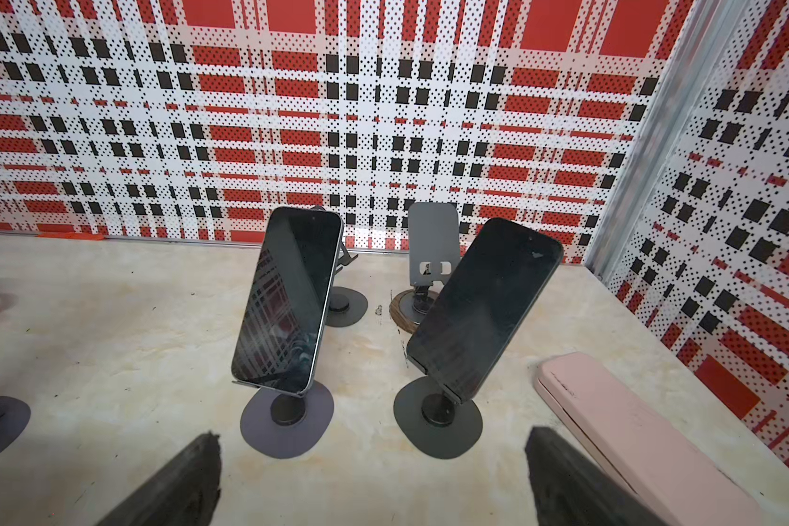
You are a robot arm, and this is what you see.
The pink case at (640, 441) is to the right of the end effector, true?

yes

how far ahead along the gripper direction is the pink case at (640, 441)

Something like 11.7 cm.

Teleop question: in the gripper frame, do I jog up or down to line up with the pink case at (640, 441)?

The gripper should go down.

